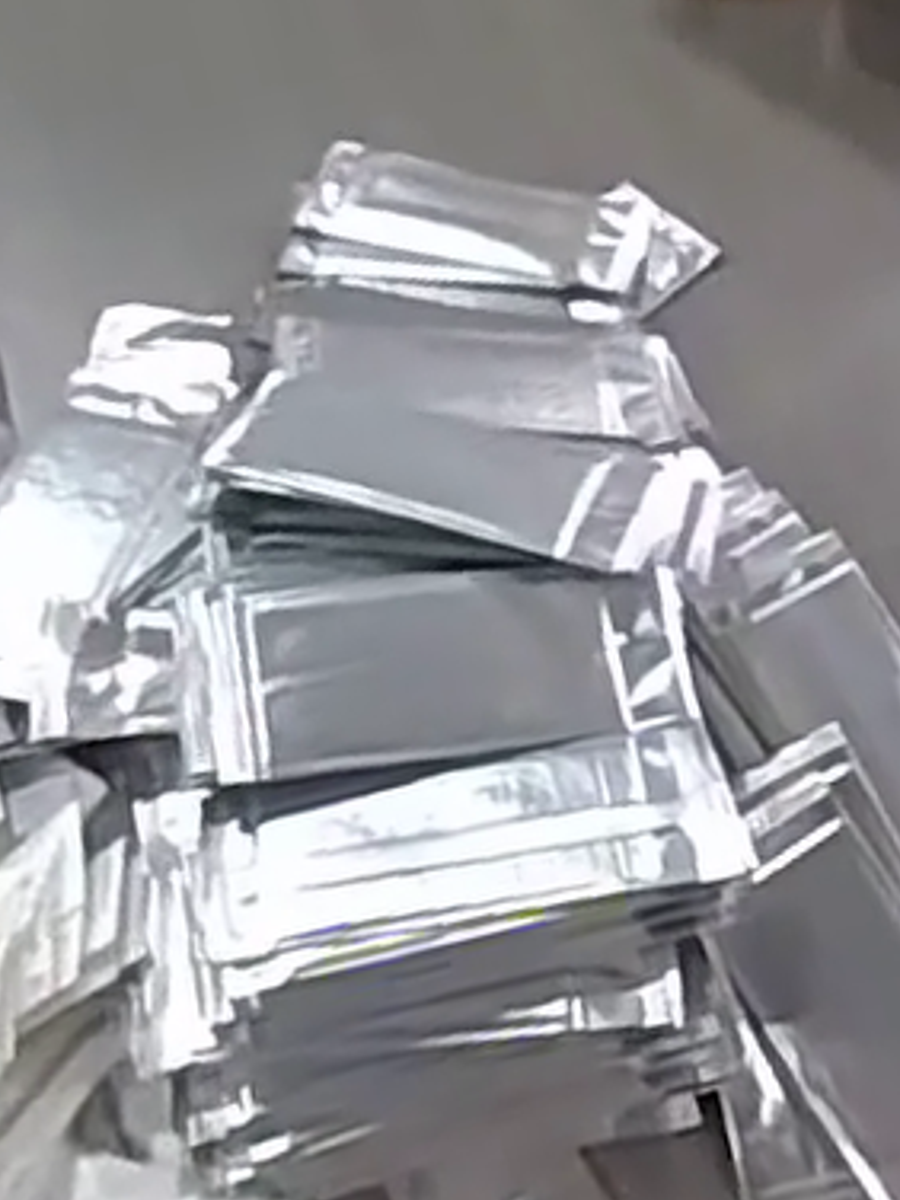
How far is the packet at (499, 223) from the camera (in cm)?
66.3
